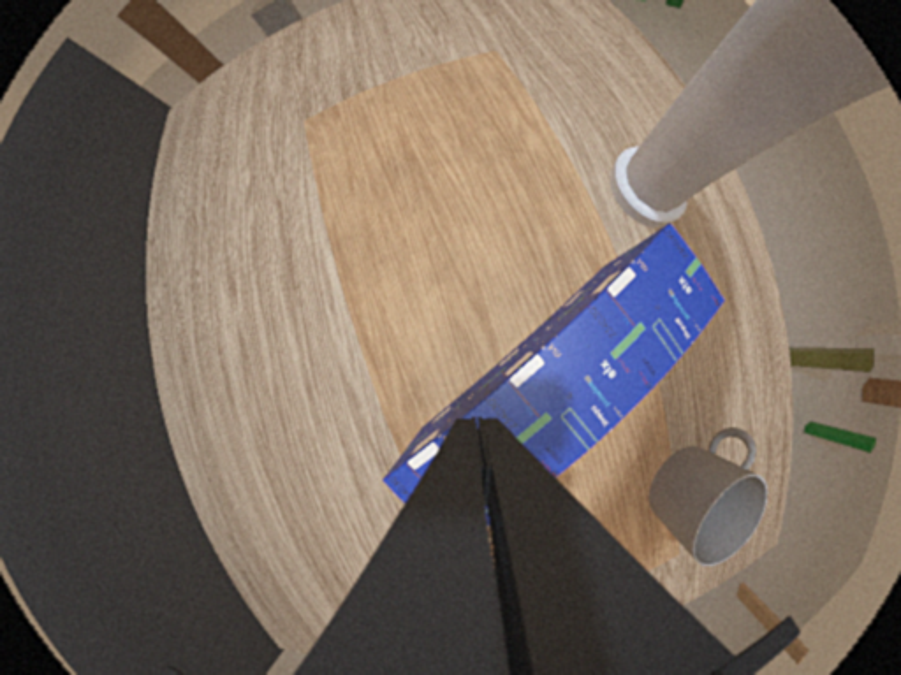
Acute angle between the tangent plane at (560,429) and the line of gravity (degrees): 90 deg
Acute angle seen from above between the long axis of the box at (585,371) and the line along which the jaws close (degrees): 41 deg
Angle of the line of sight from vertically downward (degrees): 6 deg
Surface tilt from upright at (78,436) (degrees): 0 deg
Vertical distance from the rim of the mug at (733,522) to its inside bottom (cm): 10 cm
